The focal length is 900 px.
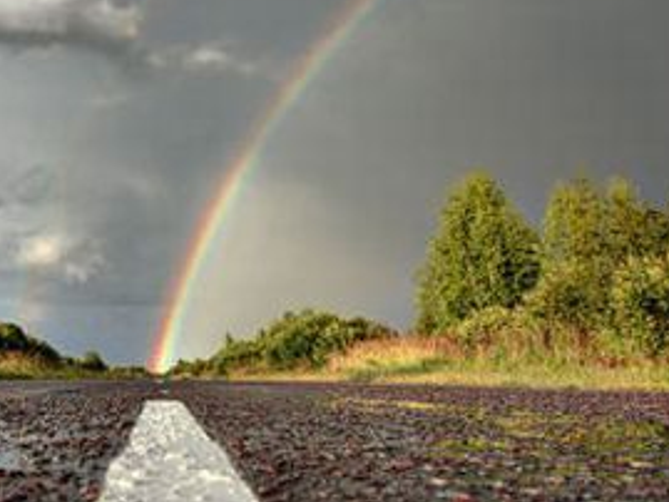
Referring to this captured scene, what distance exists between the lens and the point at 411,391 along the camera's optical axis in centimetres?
1638

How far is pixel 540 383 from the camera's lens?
1925cm

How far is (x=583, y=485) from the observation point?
398 cm

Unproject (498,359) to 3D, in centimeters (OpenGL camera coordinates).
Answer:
(392, -276, -2362)

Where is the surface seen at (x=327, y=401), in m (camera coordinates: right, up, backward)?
(-0.14, -2.05, -12.27)

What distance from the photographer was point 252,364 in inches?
2565

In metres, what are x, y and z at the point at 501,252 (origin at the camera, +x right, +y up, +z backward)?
(8.79, -0.21, -52.78)

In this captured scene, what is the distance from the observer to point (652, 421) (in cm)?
806

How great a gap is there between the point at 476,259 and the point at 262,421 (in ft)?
153

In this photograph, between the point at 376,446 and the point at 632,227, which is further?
the point at 632,227

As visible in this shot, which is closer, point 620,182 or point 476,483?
point 476,483

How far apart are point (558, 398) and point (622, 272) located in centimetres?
856

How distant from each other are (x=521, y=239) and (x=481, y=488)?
50.4m

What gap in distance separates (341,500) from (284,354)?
56.1m

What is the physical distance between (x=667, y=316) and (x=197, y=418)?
13640 millimetres

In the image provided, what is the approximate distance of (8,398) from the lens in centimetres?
1135

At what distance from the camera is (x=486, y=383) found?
20.7 metres

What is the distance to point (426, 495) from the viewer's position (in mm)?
3547

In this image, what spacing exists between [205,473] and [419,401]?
847cm

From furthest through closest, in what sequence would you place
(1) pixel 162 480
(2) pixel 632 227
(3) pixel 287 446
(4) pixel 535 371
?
(2) pixel 632 227
(4) pixel 535 371
(3) pixel 287 446
(1) pixel 162 480

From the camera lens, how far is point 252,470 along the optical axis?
4.12 metres

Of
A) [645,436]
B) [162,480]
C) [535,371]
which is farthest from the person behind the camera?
[535,371]
